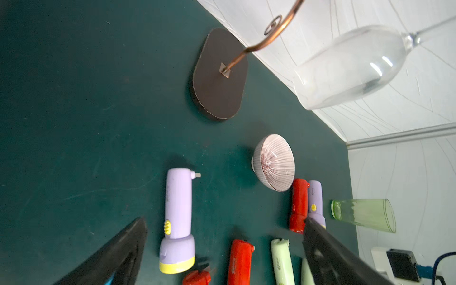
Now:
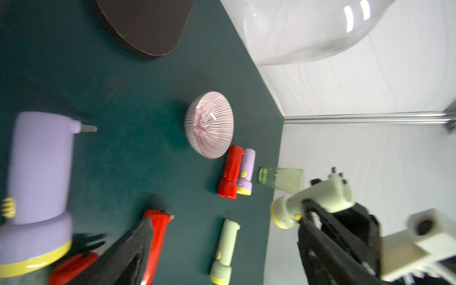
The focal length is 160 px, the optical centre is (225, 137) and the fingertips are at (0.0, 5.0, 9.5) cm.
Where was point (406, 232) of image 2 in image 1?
out of view
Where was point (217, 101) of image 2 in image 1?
[276, 140]
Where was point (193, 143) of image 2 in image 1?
[262, 179]
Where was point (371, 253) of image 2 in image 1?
out of view
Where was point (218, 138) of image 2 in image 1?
[281, 172]
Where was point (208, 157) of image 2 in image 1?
[277, 190]
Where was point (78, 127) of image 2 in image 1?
[194, 175]
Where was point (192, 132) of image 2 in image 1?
[261, 170]
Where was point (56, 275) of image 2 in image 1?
[186, 282]
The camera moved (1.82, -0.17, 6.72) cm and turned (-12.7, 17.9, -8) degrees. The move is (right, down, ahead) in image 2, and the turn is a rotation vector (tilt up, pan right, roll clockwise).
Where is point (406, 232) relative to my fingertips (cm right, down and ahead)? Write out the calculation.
Match in image 1: out of view, so can't triangulate
Depth ≈ 19.6 cm
Right of the camera ≈ 22.2 cm
Down from the camera ≈ 10.9 cm
Offset = (right, down, depth) - fingertips = (22.2, 10.9, 19.6) - (0.0, 5.0, 9.5) = (22.2, 5.9, 10.1) cm
Is that point where the fingertips would close? no
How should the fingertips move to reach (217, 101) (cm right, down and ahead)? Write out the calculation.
Match in image 1: (276, 140)
Lens distortion: small
Corrected for the turn = (276, 140) rotated by (12.7, -17.9, 8) degrees = (226, 108)
Shift in x = 226 - 217 = 9 px, too small to triangulate
Depth ≈ 30.1 cm
Right of the camera ≈ -1.5 cm
Down from the camera ≈ -6.5 cm
Offset = (right, down, depth) - fingertips = (-1.5, -6.5, 30.1) - (0.0, 5.0, 9.5) = (-1.5, -11.5, 20.6) cm
Is that point where the fingertips would close? no
